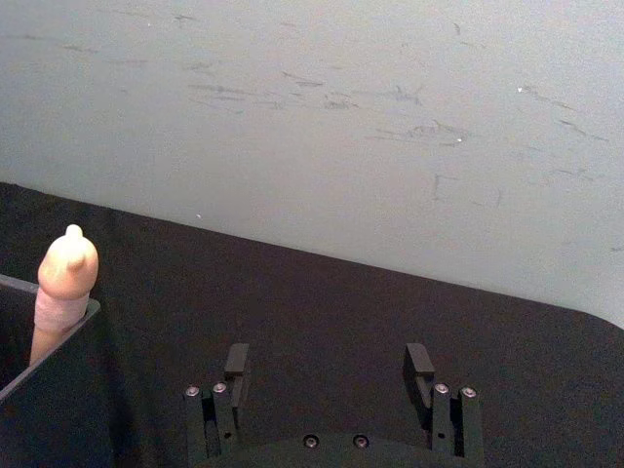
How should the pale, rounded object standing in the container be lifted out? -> Grip it gently and lift upwards.
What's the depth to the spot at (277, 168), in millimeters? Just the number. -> 405
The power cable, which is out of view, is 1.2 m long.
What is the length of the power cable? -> The power cable is 1.2 m long.
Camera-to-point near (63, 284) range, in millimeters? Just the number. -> 122
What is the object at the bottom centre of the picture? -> It is a black robotic gripper with two jaws.
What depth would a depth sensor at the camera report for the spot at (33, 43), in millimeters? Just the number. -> 395
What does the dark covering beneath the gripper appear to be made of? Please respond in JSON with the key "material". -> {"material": "fabric"}
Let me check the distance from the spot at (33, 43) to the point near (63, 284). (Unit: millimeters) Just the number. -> 404
